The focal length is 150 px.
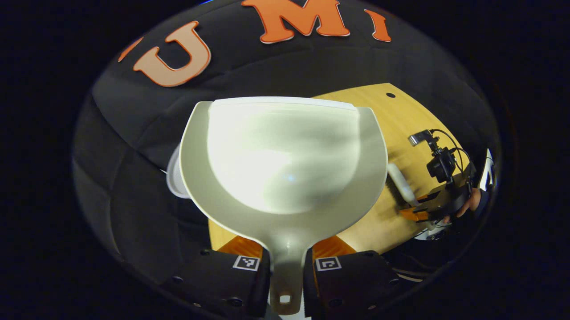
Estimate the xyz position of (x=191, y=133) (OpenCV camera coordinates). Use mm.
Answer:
(-94, -35, 120)

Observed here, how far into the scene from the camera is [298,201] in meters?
0.139

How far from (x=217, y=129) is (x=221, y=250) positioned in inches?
5.27

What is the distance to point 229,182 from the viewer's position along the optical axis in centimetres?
13.9

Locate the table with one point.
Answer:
(401, 119)

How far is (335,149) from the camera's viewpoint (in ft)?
0.487

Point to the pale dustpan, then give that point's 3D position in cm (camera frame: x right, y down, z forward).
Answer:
(285, 155), at (0.1, -0.9, 14.9)

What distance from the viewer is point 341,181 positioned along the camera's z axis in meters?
0.142

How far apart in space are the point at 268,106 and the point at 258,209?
12.1 cm

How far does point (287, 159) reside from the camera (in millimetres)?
148

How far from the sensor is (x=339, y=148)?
0.148 meters

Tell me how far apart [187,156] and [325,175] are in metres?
0.140

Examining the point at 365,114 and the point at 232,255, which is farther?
the point at 365,114

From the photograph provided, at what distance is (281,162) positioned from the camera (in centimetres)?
14.8

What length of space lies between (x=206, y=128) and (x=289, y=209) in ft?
0.438

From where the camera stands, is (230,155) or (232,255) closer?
(232,255)

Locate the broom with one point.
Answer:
[401,186]

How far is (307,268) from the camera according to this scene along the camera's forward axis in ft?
0.203

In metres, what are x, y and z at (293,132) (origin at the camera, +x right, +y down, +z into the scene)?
(0.009, -0.036, 0.146)
